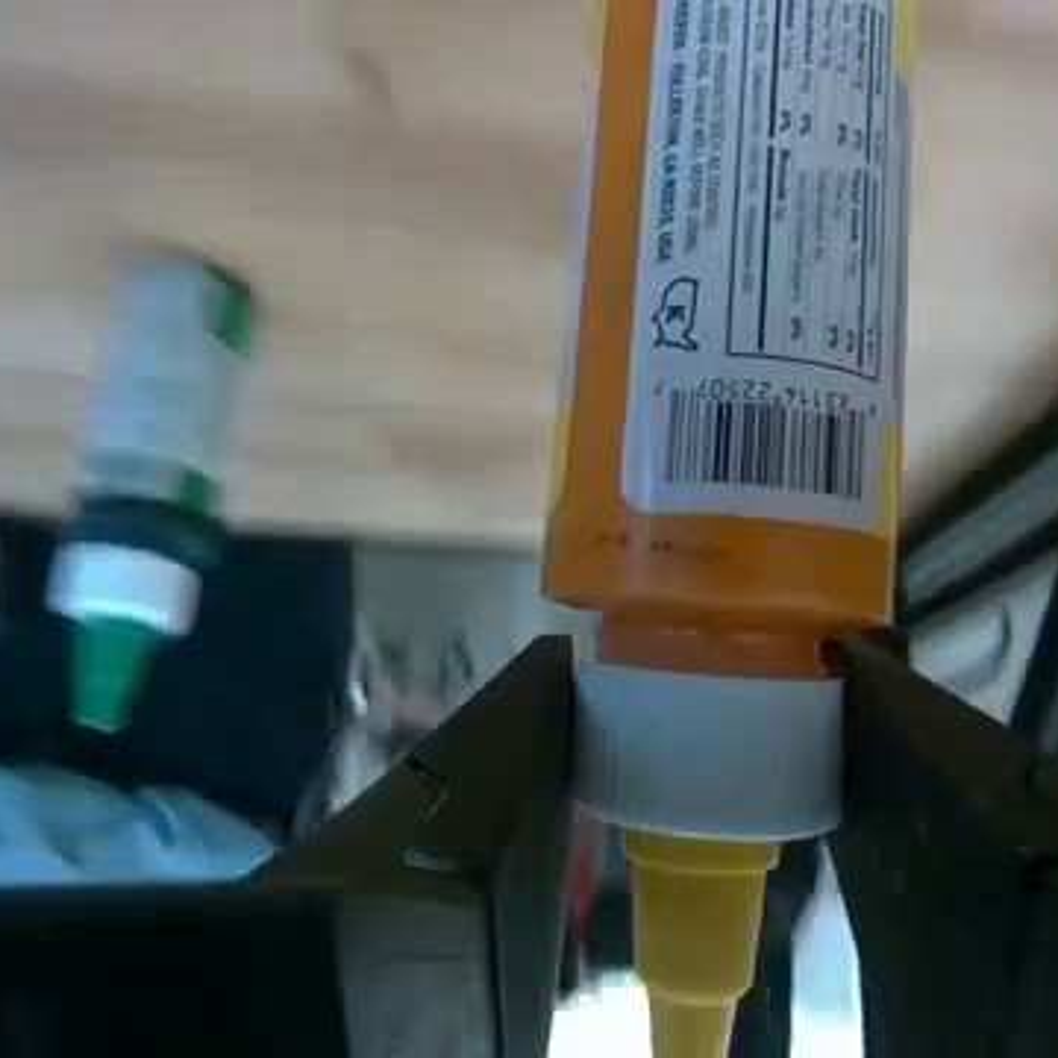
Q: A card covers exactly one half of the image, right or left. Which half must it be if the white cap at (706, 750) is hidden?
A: right
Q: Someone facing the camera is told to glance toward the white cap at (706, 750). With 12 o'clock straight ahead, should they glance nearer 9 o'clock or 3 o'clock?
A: 9 o'clock
